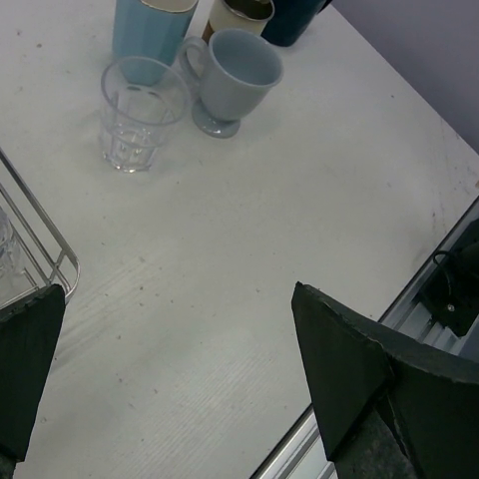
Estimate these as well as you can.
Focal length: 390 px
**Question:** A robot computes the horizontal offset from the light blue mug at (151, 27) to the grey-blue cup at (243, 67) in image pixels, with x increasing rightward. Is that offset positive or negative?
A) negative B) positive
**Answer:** B) positive

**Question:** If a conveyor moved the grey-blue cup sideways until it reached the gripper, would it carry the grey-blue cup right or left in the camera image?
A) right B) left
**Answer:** B) left

